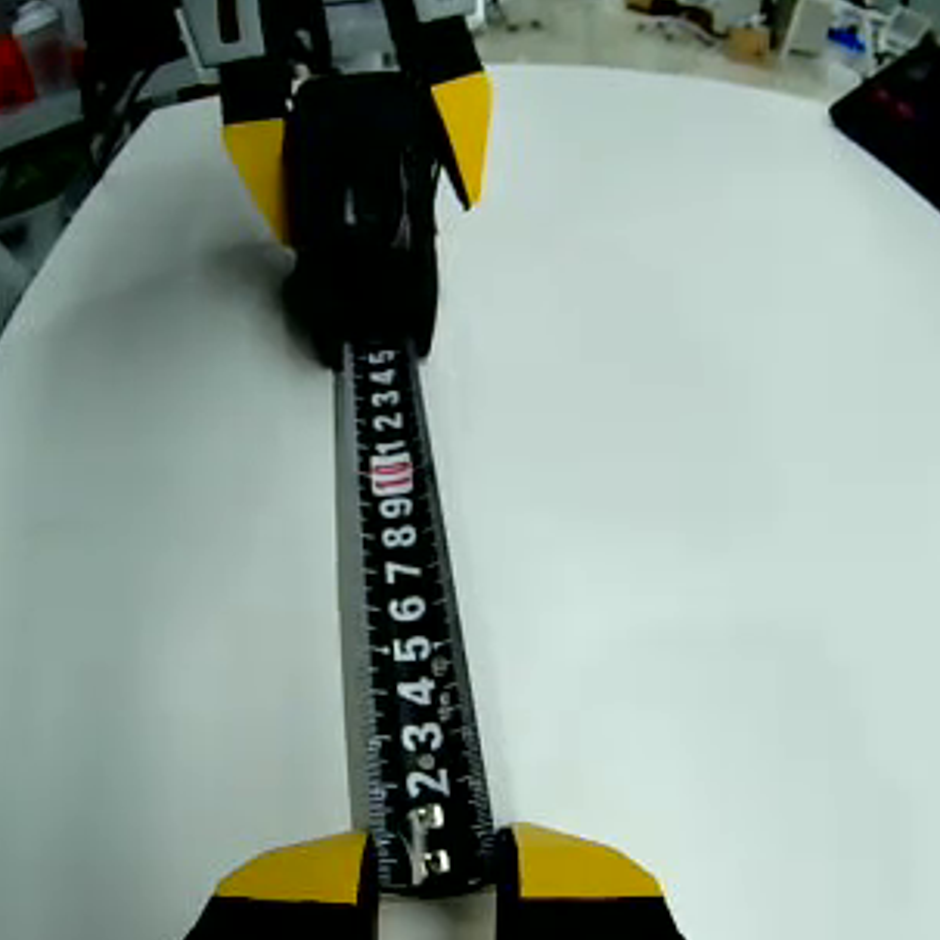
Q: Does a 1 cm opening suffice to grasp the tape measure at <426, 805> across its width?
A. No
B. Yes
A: A
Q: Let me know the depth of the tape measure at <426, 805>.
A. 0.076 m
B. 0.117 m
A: B
